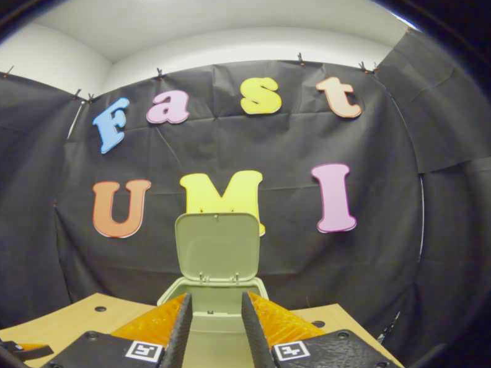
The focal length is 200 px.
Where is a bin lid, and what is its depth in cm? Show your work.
Position in the image: (217, 239)
Opposite edges: (176, 247), (258, 247)
Span in the image = 258 − 176 = 82 px
Real span ≈ 19.7 cm
Depth = focal length × real span / span in the image = 200 × 19.7 / 82 = 48.0 cm
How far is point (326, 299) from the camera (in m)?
0.677
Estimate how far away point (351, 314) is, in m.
0.615
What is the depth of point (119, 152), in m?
0.890
